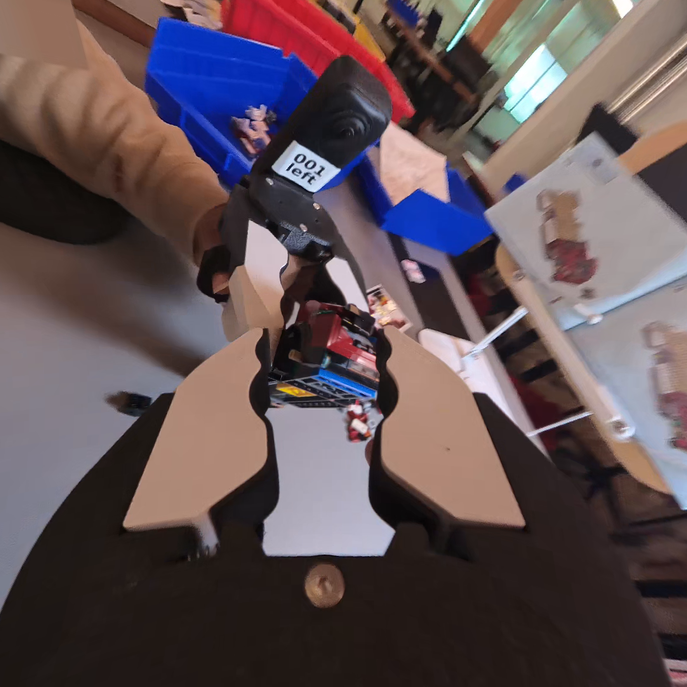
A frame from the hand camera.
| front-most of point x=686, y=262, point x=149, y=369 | point x=149, y=369 |
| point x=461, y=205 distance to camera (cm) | 82.7 |
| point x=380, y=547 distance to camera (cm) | 29.3 |
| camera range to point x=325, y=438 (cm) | 32.1 |
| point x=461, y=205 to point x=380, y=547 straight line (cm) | 78.0 |
